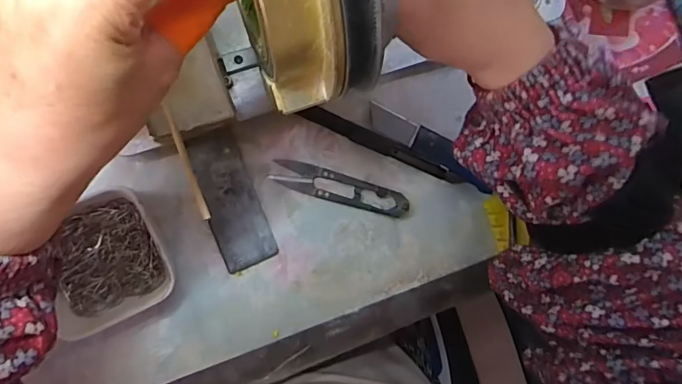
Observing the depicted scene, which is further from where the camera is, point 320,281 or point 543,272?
point 320,281

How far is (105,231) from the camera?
0.304 meters

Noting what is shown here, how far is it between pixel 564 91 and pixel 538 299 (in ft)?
0.430

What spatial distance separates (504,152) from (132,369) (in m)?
0.278

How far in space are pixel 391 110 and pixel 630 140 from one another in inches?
7.01

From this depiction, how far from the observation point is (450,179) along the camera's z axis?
0.352 m

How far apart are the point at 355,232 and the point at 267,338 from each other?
9.9cm

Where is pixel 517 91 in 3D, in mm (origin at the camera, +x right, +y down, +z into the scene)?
(81, -46, 217)

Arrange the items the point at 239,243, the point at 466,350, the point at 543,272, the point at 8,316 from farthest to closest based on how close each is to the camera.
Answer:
the point at 466,350
the point at 239,243
the point at 543,272
the point at 8,316

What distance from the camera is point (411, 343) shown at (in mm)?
490

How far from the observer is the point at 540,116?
220mm

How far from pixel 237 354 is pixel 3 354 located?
16.9 cm

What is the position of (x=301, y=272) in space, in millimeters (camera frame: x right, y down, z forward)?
(-29, 59, 341)

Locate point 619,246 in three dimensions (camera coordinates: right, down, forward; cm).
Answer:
(14.4, 2.8, 24.7)

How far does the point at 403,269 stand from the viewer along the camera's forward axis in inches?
13.91

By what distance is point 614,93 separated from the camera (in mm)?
229

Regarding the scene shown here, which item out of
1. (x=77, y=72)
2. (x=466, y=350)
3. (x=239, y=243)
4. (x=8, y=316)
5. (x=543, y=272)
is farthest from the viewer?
(x=466, y=350)

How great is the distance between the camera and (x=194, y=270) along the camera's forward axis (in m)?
0.330

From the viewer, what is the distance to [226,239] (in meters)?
0.329

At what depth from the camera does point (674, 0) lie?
0.388 metres

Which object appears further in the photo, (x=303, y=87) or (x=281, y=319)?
(x=281, y=319)

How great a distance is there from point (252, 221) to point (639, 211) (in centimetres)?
23.3

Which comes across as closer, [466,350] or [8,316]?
[8,316]
